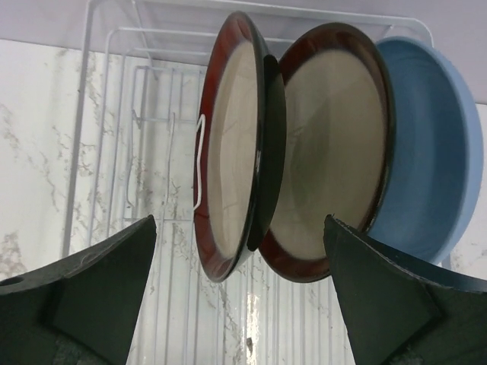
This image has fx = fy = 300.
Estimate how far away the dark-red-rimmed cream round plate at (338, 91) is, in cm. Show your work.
Physical size: about 17.4 cm
Opposite edges: (317, 279), (344, 24)
Size in the image = sqrt((344 - 317)^2 + (279 - 24)^2) = 256 px
Distance = focal length * physical size / size in the image = 300 * 17.4 / 256 = 20.4 cm
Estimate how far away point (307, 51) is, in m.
0.252
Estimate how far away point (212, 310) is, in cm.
32.4
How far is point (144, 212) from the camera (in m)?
0.332
